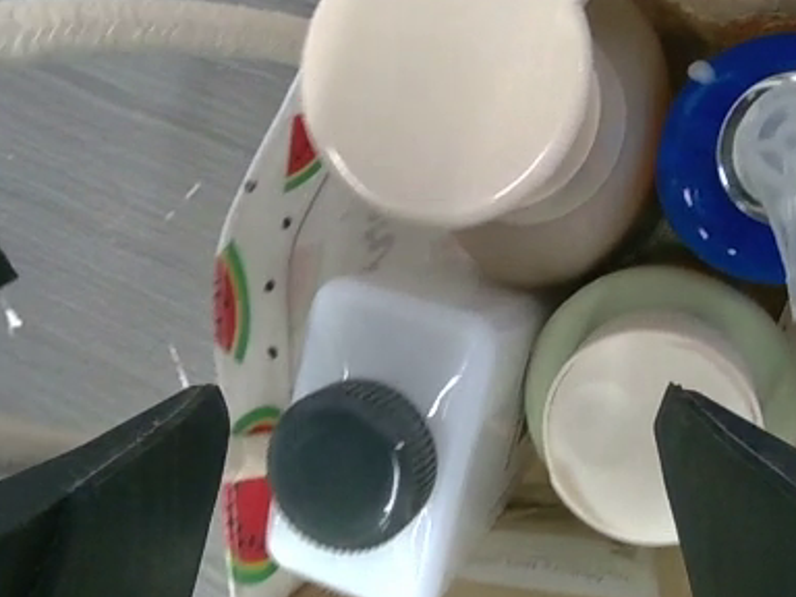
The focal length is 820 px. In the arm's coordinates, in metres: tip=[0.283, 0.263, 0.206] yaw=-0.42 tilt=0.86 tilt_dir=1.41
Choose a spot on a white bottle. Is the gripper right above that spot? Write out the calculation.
White bottle: at (390, 446)
Going straight down, the gripper lands at: (488, 381)
Gap right in the image: about -0.017 m
Gap up in the image: about -0.012 m
Image right, in the arm's axes = (cos(yaw), sin(yaw)) = (cos(-0.42), sin(-0.42)) = (0.913, -0.408)
Image up, in the arm's axes = (-sin(yaw), cos(yaw)) = (0.408, 0.913)
Move = gap right * image right + gap up * image up = -0.017 * (0.913, -0.408) + (-0.012) * (0.408, 0.913) = (-0.020, -0.004) m
New position = tip + move = (0.283, 0.263) + (-0.020, -0.004) = (0.263, 0.259) m
Length of the move = sqrt((-0.020)^2 + (-0.004)^2) = 0.02040 m
Lined up (within 0.02 m)? 0.02040 >= 0.02, so no
